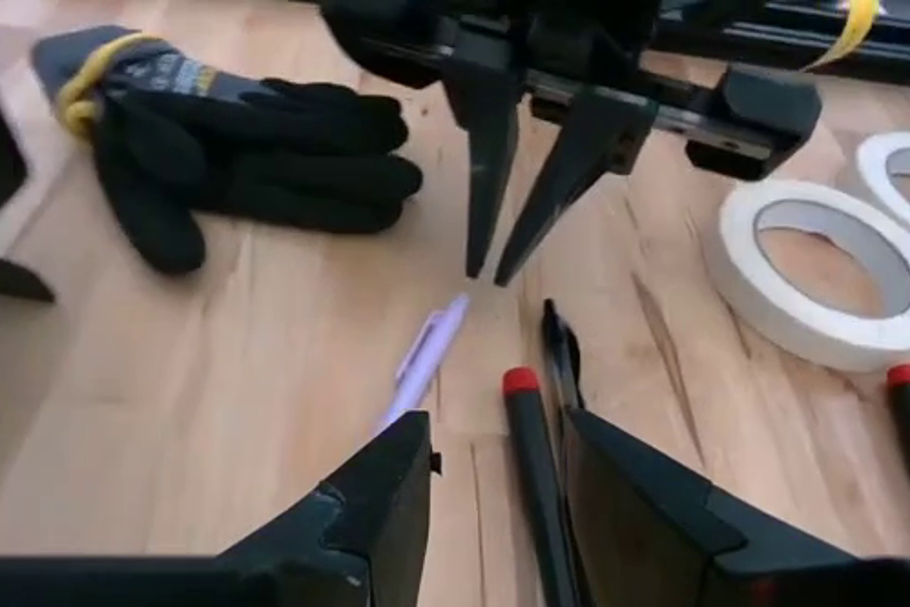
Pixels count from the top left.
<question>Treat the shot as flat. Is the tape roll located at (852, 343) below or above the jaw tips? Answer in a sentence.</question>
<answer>In the shot, the tape roll located at (852, 343) is above the jaw tips.</answer>
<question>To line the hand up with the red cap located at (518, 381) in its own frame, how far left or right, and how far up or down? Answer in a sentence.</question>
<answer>In the gripper's frame, pointing the fingers straight at the red cap located at (518, 381) calls for a shift of 0.6 inches to the right and 1.5 inches down.</answer>
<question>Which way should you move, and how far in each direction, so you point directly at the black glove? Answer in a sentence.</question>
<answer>Relative to where the gripper currently aims, the black glove lies 3.6 inches to the left and 1.6 inches up.</answer>
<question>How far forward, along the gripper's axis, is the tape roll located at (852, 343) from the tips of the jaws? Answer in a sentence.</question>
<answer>Ignoring sideways offset, the tape roll located at (852, 343) is ahead of the fingertips along the approach axis by 5.5 inches.</answer>
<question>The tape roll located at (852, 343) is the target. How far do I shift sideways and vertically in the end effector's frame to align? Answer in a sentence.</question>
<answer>The sideways and vertical offset from the gripper's axis to the tape roll located at (852, 343) is 6.4 inches to the right and 1.4 inches down.</answer>
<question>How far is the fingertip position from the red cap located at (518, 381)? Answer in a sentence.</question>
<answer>The red cap located at (518, 381) sits 4.5 inches from the gripper's fingertips.</answer>
